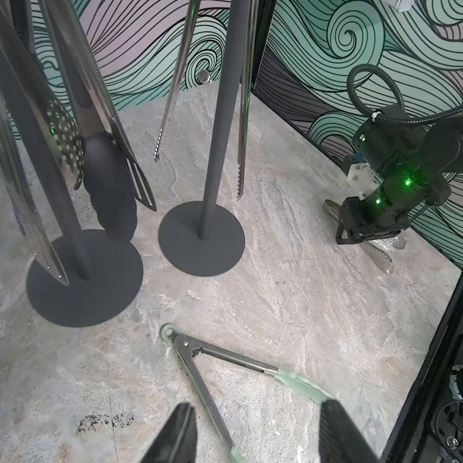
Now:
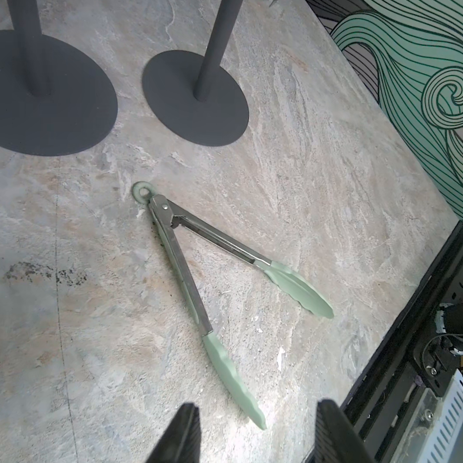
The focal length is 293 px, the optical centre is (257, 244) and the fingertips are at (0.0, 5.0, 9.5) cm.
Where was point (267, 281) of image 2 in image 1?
[278, 384]
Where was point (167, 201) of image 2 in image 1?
[186, 337]
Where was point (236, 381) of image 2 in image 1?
out of view
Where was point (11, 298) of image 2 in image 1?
[83, 447]
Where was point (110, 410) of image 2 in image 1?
out of view
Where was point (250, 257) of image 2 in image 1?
[260, 368]
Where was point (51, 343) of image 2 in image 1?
out of view
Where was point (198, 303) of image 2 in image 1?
[220, 423]
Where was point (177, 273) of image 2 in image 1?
[201, 398]
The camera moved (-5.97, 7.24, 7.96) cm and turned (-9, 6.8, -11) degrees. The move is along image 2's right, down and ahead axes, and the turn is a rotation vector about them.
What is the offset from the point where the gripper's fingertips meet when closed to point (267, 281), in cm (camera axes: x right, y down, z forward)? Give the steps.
In image 1: (278, 384)
Lens distortion: small, but non-square pixels can throw off triangulation
Depth by eye: about 34.2 cm
Right of the camera: about 1.2 cm
Down from the camera: about 4.0 cm
From the fingertips = (right, down, depth) - fingertips = (1.2, 4.0, 34.2) - (0.0, 5.0, 9.5) = (1.2, -1.0, 24.7) cm
Between the fingers? no
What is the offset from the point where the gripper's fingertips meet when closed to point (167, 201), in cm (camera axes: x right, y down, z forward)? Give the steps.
In image 1: (186, 337)
Lens distortion: small, but non-square pixels can throw off triangulation
Depth by eye: about 29.9 cm
Right of the camera: about -9.2 cm
Down from the camera: about -4.1 cm
From the fingertips = (right, down, depth) - fingertips = (-9.2, -4.1, 29.9) - (0.0, 5.0, 9.5) = (-9.2, -9.1, 20.4) cm
Between the fingers? no
